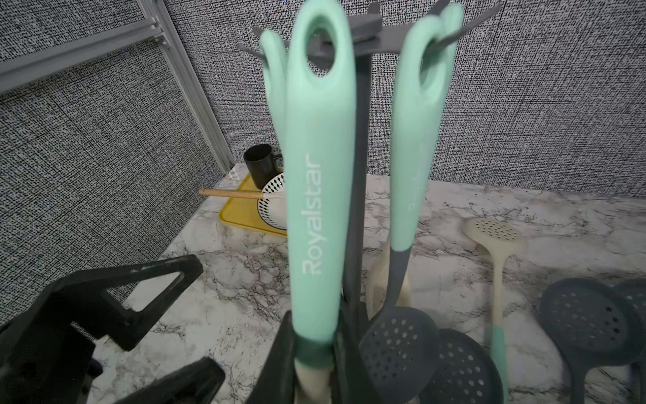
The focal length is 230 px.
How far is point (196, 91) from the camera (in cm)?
66.1
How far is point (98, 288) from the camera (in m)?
0.148
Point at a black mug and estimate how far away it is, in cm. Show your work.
Position in the image: (259, 156)
Opposite edges: (249, 148), (274, 176)
Apparent size = sqrt((274 - 249)^2 + (176 - 148)^2) = 38 px
True size ≈ 10.7 cm
Distance from the camera = focal length * true size / apparent size = 230 * 10.7 / 38 = 64.8 cm
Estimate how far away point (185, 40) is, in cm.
59.6
